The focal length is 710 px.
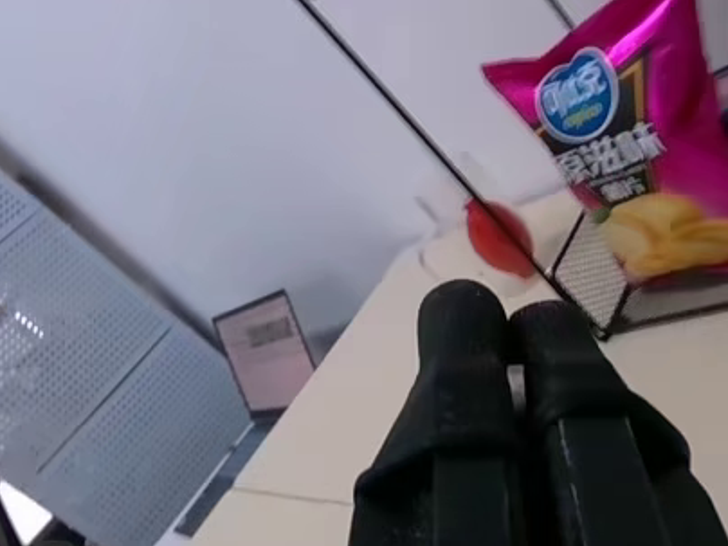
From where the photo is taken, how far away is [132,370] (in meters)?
1.591

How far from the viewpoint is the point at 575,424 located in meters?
0.068

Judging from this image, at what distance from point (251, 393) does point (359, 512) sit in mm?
1294

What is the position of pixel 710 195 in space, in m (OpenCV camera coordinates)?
(0.185, -0.041, 0.364)

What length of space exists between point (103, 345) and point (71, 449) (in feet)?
0.732

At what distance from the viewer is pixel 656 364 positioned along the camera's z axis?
413mm

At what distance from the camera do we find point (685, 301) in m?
0.433

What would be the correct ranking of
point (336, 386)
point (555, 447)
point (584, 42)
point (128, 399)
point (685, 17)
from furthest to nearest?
point (128, 399), point (336, 386), point (584, 42), point (685, 17), point (555, 447)

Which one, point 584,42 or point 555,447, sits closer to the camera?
point 555,447

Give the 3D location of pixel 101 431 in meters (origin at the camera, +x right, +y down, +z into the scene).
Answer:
(-0.550, 0.336, 1.550)

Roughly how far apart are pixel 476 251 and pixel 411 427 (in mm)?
557

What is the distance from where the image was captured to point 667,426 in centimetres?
7.0

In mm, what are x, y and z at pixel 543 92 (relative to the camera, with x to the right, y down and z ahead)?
(102, -102, 395)

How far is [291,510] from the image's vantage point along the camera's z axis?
2.103 feet

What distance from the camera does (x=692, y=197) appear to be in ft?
1.204

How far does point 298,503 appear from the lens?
641mm

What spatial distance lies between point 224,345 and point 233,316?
103 mm

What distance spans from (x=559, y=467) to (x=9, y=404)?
161.9 cm

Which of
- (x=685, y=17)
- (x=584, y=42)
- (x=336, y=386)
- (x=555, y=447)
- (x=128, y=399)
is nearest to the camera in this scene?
(x=555, y=447)

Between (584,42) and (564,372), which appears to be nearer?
(564,372)

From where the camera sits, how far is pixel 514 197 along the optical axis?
757mm

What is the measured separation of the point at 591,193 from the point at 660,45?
0.309 ft
